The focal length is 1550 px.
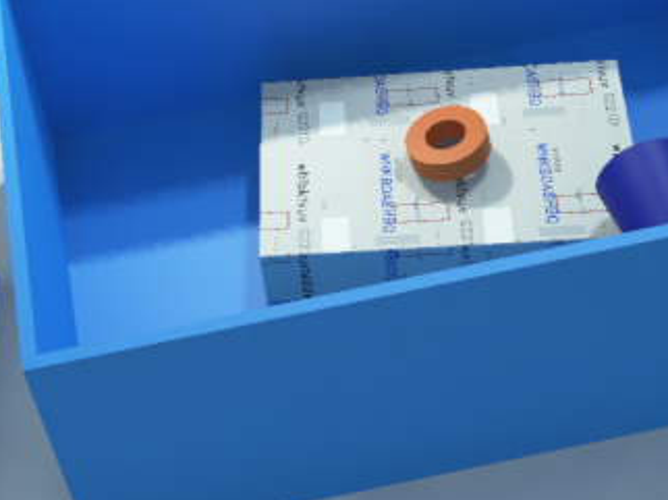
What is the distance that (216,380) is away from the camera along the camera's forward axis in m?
0.952

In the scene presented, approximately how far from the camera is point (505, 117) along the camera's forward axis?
1.220m

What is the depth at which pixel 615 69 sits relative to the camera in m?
1.244

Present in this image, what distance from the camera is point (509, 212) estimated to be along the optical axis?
3.808 ft

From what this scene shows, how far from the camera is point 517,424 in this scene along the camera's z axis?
3.494ft

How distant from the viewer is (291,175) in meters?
1.198
